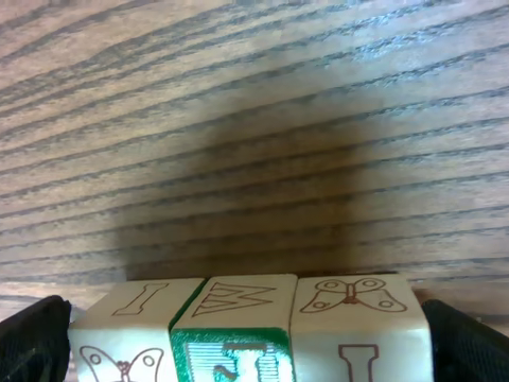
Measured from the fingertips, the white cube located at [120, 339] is 34 mm away.
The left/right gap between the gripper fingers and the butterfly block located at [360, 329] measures 23 mm right.
